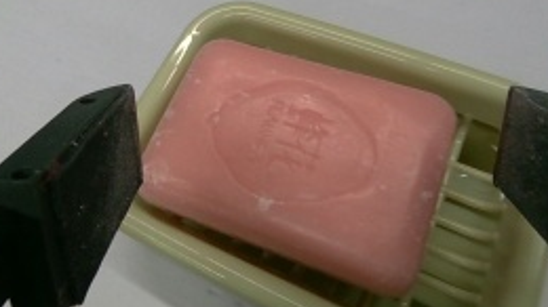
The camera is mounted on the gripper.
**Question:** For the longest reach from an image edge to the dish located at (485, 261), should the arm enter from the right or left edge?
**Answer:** left

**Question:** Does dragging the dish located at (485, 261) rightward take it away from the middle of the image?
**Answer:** yes

